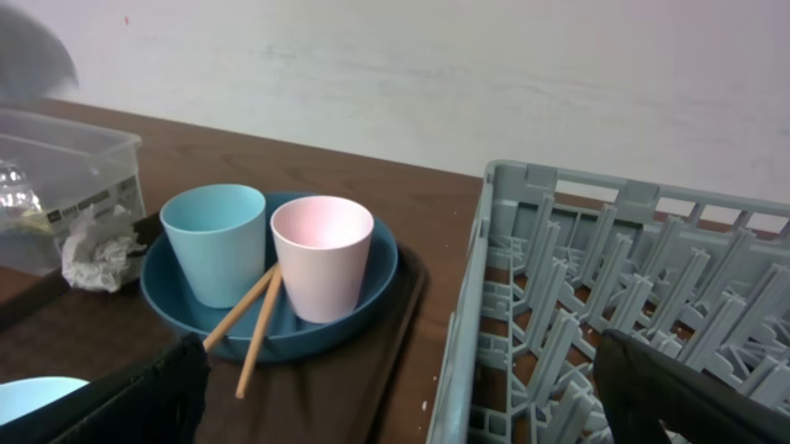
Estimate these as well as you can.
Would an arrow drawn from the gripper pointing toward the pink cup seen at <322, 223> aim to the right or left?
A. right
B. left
B. left
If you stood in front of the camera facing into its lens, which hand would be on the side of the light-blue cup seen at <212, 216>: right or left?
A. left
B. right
B. right
